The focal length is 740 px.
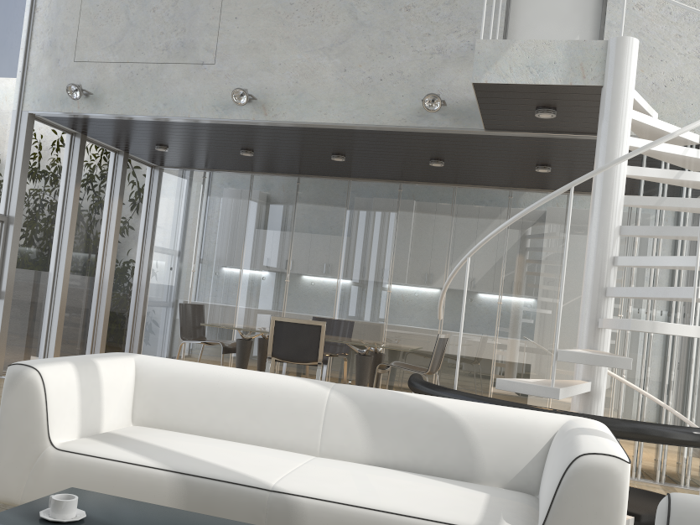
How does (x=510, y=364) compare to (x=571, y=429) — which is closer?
(x=571, y=429)

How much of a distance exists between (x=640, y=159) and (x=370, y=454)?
179 inches

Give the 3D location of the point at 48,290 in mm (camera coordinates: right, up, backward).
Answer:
(-3365, -313, -8164)

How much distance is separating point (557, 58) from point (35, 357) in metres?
6.21

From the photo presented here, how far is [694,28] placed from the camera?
19.6ft

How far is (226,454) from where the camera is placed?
10.8 ft

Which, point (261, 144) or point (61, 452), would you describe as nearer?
point (61, 452)

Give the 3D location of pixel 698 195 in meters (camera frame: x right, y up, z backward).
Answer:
(2.82, 0.54, -6.13)

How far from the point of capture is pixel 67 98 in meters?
7.33

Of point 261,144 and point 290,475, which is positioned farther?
point 261,144

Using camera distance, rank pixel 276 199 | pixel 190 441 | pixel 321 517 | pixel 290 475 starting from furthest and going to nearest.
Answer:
pixel 276 199
pixel 190 441
pixel 290 475
pixel 321 517

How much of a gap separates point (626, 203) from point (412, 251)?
4459mm

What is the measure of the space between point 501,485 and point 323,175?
651 cm

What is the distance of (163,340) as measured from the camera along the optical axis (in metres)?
9.88

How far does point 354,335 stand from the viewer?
926 cm

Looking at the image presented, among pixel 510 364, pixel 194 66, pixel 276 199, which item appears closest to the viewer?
pixel 194 66

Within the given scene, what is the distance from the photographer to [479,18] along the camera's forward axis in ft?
21.0

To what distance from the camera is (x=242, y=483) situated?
2931mm

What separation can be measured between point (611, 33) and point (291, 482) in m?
4.80

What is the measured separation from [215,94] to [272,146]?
1115 mm

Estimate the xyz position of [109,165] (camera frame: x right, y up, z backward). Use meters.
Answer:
(-2.98, 1.20, -9.11)

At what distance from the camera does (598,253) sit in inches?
188

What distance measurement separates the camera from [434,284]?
909 cm
